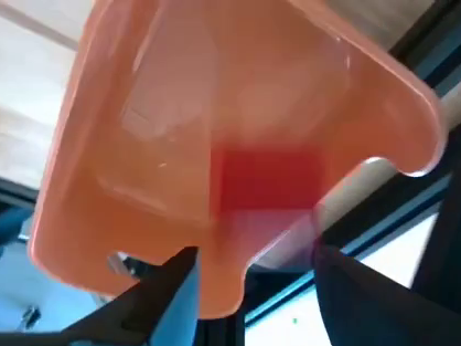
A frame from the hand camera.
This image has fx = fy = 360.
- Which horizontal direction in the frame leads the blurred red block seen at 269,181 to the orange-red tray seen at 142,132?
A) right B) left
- B
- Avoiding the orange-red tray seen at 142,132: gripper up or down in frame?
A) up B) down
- B
